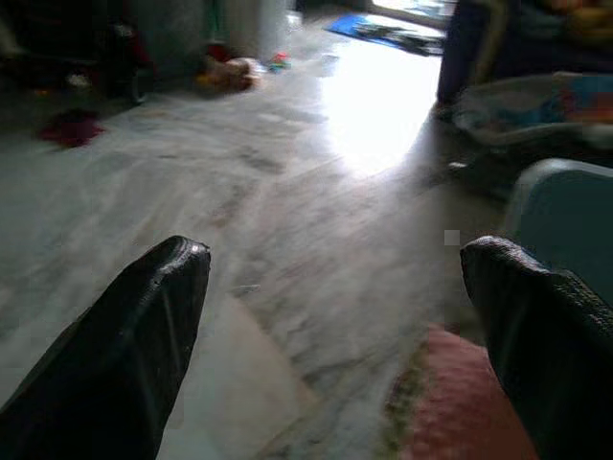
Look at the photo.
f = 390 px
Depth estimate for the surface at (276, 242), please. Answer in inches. 42.1 in
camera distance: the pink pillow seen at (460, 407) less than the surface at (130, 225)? yes
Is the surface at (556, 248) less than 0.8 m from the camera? yes
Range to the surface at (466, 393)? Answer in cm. 39.8 cm
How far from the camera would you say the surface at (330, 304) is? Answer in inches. 37.3 in
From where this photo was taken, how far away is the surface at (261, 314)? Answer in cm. 91.5 cm
